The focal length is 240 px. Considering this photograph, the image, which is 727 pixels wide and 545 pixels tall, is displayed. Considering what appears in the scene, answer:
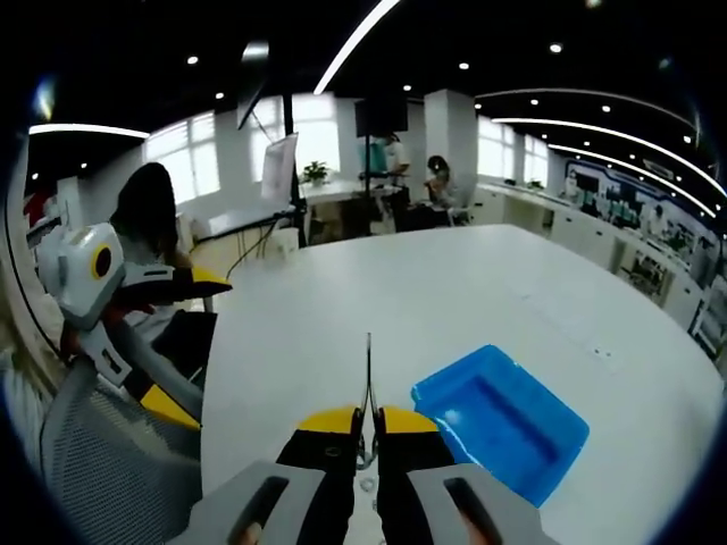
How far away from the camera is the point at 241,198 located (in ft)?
12.209

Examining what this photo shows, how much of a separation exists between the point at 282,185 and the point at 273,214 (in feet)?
0.348

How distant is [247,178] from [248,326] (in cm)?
430.8

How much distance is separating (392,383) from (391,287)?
0.757 feet

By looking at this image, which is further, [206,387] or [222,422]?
[206,387]

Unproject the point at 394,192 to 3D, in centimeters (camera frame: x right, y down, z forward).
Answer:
(27.2, -94.4, 213.8)

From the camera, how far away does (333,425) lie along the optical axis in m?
0.081

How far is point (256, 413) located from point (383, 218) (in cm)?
230.4

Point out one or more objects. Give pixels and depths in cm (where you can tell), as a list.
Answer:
- tweezers (369, 368)
- container (500, 421): 20.7 cm

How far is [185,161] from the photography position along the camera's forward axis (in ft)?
9.853

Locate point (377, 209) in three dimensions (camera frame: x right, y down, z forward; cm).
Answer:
(11.5, -81.2, 227.5)

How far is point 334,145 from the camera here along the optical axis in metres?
3.806

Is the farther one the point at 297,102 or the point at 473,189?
the point at 297,102

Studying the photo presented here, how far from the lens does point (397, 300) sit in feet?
1.421

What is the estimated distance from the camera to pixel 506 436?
189 mm

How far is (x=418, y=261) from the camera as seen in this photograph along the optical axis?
583 mm

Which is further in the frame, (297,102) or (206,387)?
(297,102)

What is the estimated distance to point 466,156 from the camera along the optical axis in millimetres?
3494
